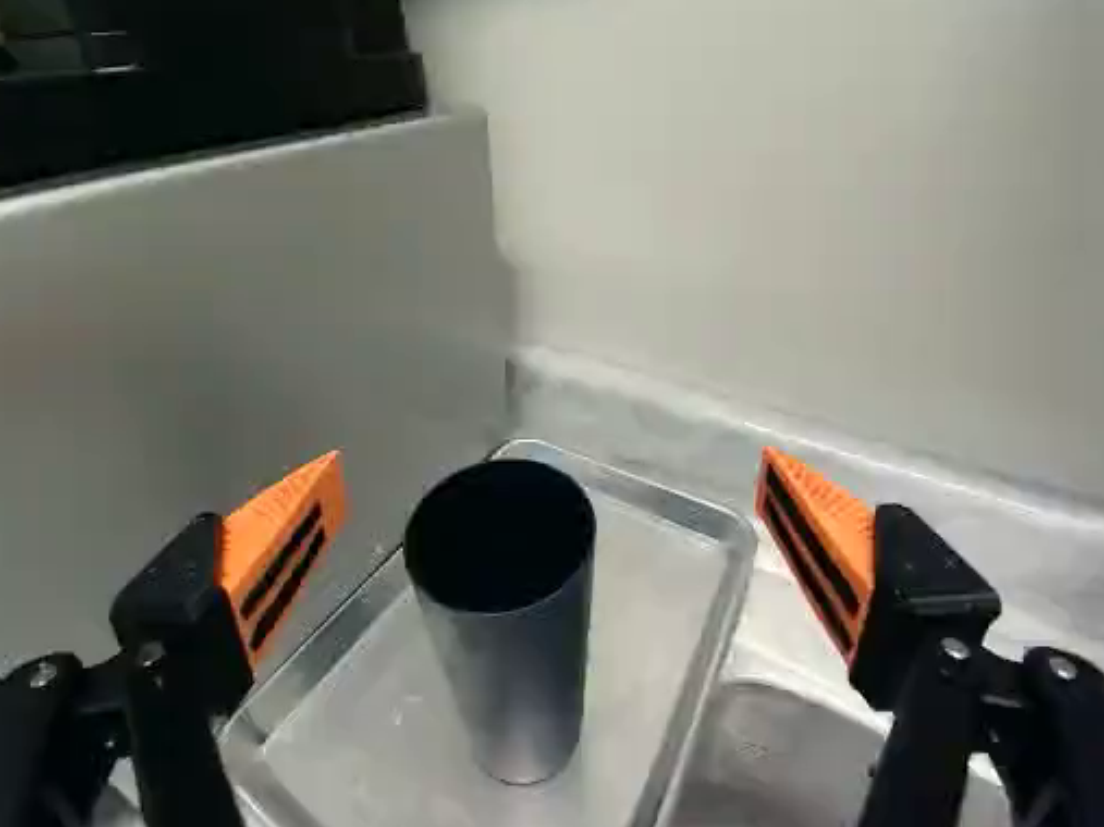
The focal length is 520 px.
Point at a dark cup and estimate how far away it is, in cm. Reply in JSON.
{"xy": [499, 536], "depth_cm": 28.4}
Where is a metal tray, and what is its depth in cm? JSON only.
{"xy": [345, 749], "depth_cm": 30.5}
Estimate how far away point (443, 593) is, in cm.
26.6
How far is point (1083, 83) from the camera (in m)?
0.258
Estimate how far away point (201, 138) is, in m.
0.237
